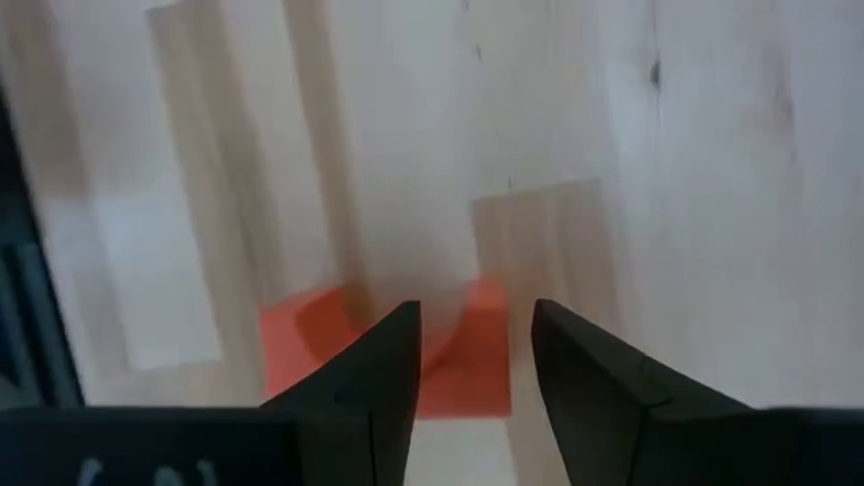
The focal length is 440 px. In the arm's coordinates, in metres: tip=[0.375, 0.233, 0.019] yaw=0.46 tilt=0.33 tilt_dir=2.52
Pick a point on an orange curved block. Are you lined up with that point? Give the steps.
Orange curved block: pixel (466, 354)
Spot straight below the gripper: (481, 316)
Offset right in the image ~ -0.004 m
Offset up in the image ~ -0.009 m
Image right, in the arm's axes = (cos(yaw), sin(yaw)) = (cos(0.46), sin(0.46)) = (0.896, 0.444)
Image up, in the arm's axes = (-sin(yaw), cos(yaw)) = (-0.444, 0.896)
Move = offset right * image right + offset up * image up = -0.004 * (0.896, 0.444) + (-0.009) * (-0.444, 0.896) = (0.000, -0.010) m
Goal = tip + move = (0.375, 0.233) + (0.000, -0.010) = (0.375, 0.223) m
Length of the move = sqrt(0.000**2 + (-0.010)**2) = 0.010 m
Lined up (within 0.02 m)? 0.010 < 0.02, so yes
